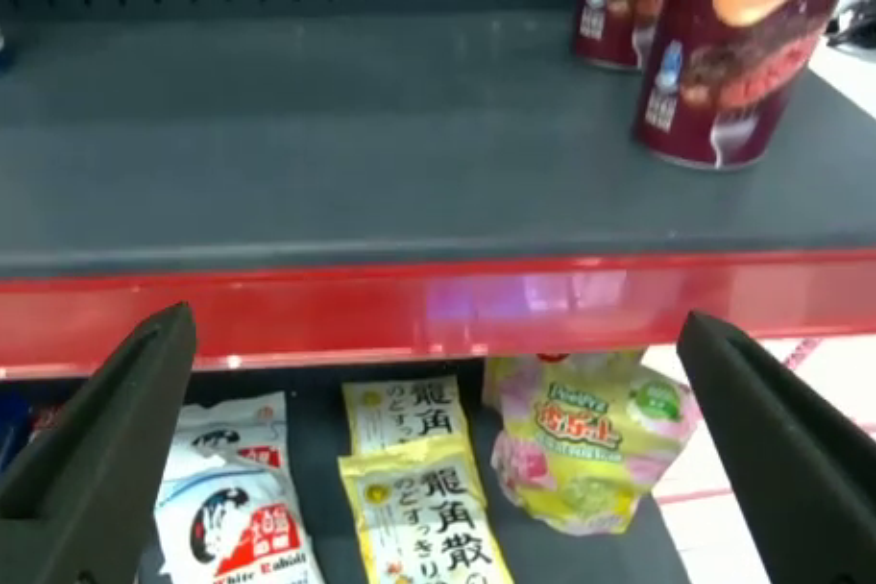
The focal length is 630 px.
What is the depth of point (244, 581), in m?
0.532
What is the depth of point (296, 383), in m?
0.714
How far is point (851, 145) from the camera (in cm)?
32.1
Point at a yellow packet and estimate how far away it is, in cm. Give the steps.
Position in the image: (431, 556)
Edges: (362, 553), (487, 523)
Size in pixels = √((487 - 362)² + (553 - 523)²) = 129 px
Physical size ≈ 12.0 cm
Depth = focal length · physical size / size in pixels = 630 · 12.0 / 129 = 58.6 cm
